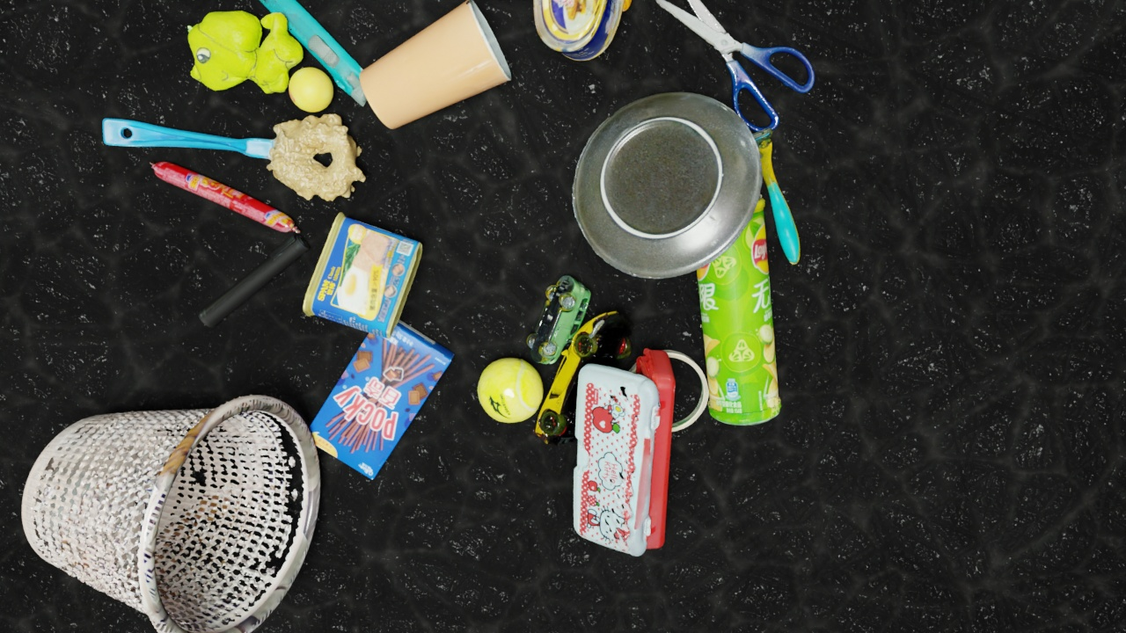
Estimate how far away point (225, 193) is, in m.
0.776
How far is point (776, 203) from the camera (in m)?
0.767
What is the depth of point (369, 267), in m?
0.745
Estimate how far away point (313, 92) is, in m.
0.734
